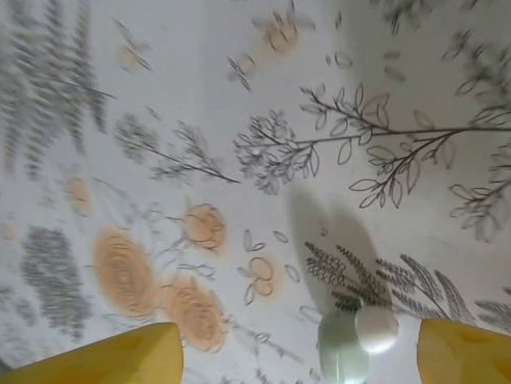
offset fingertips→the tiny pale blue-white plastic earbud near (357,344), gripper frame, all three axes 1.6 centimetres right / 1.5 centimetres down / 1.4 centimetres forward.
